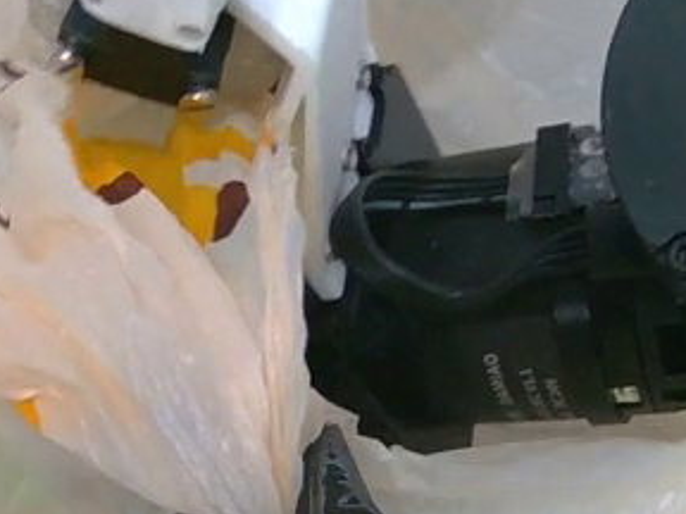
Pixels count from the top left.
Question: i need the depth for the point at (496, 184)
Answer: 17.9 cm.

Question: Depth reading at the point at (170, 5)?
Answer: 13.5 cm.

Question: The point at (263, 24) or the point at (470, 403): which one is nearer the camera?
Answer: The point at (263, 24).

Question: How much distance separates the camera from the point at (389, 229)?
Answer: 18.2 cm.

Question: camera to the point at (422, 315) distance pls
Answer: 17.6 cm.

